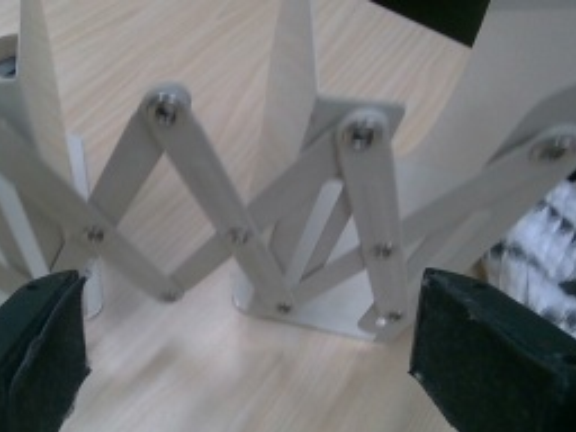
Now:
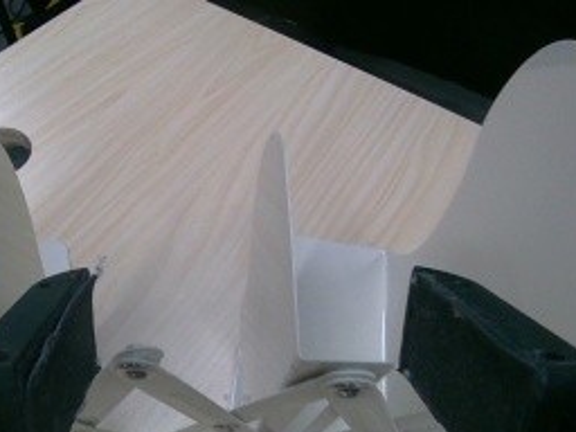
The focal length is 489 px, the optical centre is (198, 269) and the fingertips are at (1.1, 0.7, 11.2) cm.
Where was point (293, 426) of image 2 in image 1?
[303, 245]
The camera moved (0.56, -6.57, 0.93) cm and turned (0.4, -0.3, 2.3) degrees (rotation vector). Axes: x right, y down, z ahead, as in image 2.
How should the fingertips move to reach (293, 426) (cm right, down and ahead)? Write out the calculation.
Match in image 1: (303, 245)
Lens distortion: small
Without the rotation = (303, 245) rotated by (-0.4, 0.3, -2.3) degrees = (305, 244)
Shift in y = 244 - 426 = -182 px
Pixels from centre = 244 - 269 = -25 px
Depth = (focal length * move down - pixels from centre * move ahead) / shift = (489 * (-6.57) - (-25) * 0.93) / (-182) = (-3212.73 - (-23.25)) / (-182) = -3189.48 / (-182) = 17.5 cm
Right of the camera = (x - centre x) * depth / focal length = (293 - 198) * 17.5 / 489 = 3.4 cm
Down from the camera = (y - centre y) * depth / focal length = (426 - 269) * 17.5 / 489 = 5.6 cm
Offset = (right, down, depth) - fingertips = (3.4, 5.6, 17.5) - (1.1, 0.7, 11.2) = (2.3, 4.9, 6.3) cm
Would closing now pinch that exact spot? no
